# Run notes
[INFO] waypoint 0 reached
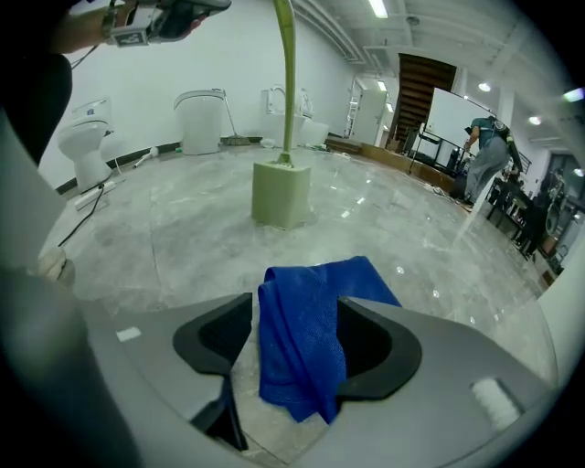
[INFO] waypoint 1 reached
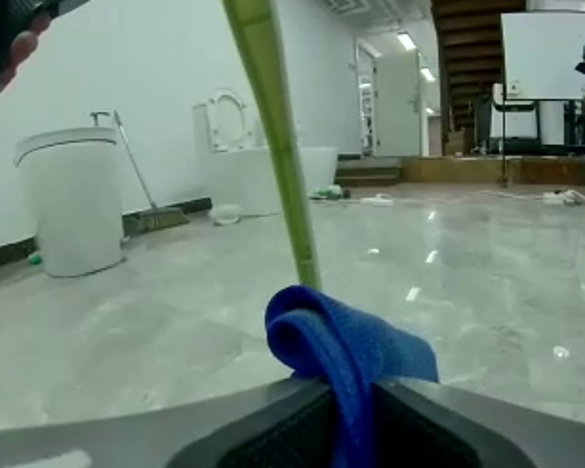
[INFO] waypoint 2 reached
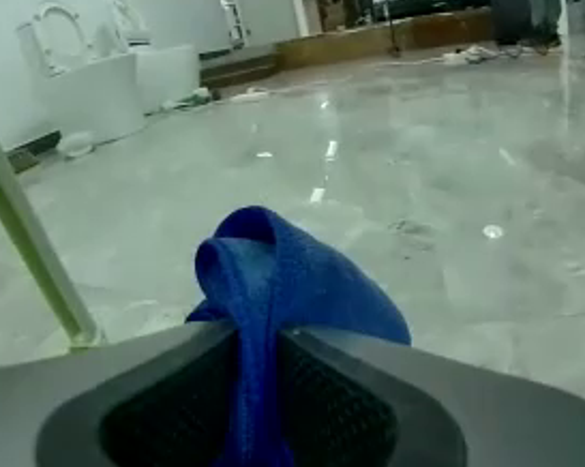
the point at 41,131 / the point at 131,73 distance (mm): 846
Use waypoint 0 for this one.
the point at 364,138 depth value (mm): 3724
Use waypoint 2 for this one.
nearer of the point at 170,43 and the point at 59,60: point at 59,60
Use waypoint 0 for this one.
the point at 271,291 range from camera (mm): 141
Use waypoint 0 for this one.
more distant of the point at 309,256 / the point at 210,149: point at 210,149
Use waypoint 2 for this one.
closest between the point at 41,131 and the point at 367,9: point at 41,131
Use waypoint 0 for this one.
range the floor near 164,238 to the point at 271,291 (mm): 218
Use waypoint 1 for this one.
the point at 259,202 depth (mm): 1639
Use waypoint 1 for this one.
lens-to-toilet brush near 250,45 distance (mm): 124
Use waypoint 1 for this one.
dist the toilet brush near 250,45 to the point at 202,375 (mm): 406
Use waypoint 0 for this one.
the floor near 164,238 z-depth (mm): 194
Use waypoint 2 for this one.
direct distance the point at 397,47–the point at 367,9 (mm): 1872
